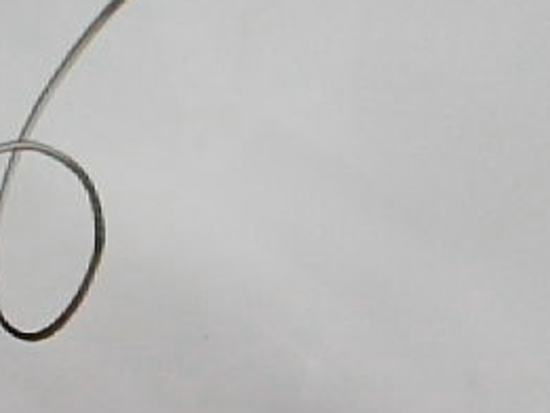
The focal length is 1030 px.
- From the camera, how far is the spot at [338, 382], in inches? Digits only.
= 9.2
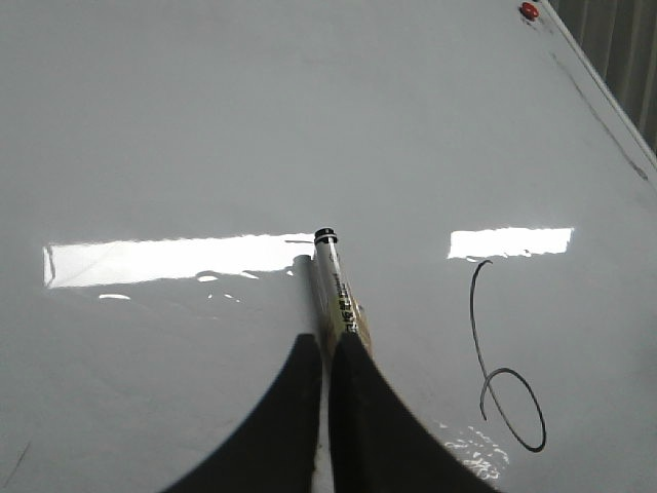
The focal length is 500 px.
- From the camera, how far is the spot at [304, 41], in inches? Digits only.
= 17.8
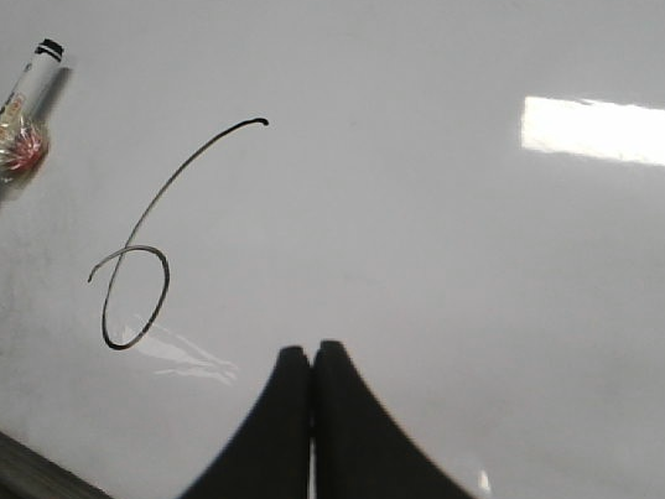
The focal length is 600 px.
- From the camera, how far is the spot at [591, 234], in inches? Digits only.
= 9.6
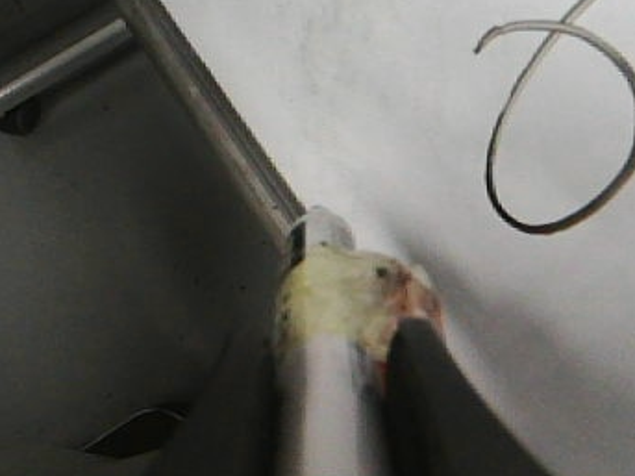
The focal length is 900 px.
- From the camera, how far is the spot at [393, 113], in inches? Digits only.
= 10.5
